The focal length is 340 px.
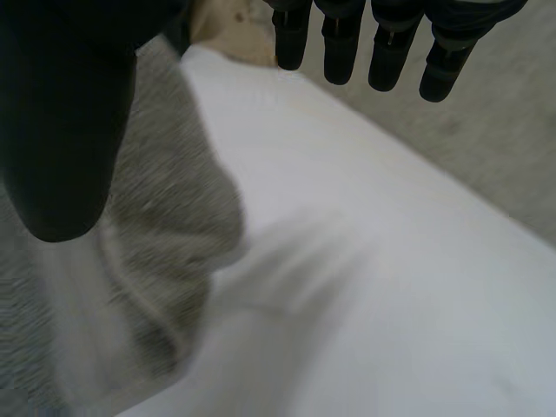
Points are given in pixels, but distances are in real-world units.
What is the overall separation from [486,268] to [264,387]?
13.45 inches

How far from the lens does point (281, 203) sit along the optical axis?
35.5 cm

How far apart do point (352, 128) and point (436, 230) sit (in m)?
0.25

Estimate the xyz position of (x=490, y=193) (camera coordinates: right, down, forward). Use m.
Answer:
(0.377, -0.022, 0.595)

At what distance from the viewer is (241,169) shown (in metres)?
0.38

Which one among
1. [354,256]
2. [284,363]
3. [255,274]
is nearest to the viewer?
[284,363]

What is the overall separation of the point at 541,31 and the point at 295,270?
0.52 m

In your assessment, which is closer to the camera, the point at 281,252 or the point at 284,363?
the point at 284,363

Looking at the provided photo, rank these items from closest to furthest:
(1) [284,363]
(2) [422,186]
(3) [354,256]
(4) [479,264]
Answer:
(1) [284,363] < (3) [354,256] < (4) [479,264] < (2) [422,186]

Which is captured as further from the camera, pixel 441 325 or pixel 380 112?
pixel 380 112

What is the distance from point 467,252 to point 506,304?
0.08m

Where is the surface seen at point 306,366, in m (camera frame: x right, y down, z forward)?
(0.021, 0.108, 0.230)

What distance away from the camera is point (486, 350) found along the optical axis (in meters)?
0.31

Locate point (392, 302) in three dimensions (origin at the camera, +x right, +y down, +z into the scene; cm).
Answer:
(10.5, 8.7, 30.6)

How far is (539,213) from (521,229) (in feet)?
0.12

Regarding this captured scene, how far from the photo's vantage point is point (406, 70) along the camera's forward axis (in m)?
0.61

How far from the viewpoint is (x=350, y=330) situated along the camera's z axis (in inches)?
10.47

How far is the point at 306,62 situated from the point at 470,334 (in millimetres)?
601

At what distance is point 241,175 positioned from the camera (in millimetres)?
368

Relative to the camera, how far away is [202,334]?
220 millimetres

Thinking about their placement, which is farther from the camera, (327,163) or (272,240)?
(327,163)

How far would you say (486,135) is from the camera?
1.874ft

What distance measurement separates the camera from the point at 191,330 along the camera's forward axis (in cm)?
21.9
